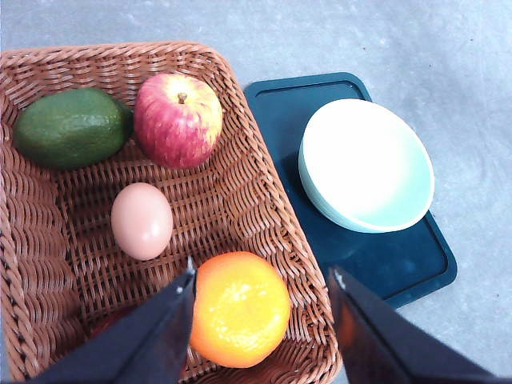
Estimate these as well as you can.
Between the orange fruit near x=242, y=298 and the tray near x=404, y=264, the one lying at greater depth is the tray.
Edge to edge, the apple near x=178, y=110 spans 6.7 cm.
The basket has a depth from the camera of 26.2 cm.
The estimated depth of the apple near x=178, y=110 from the camera is 27.2 cm.
The range from the camera to the lime-green fruit near x=70, y=130 is 26.1 cm.
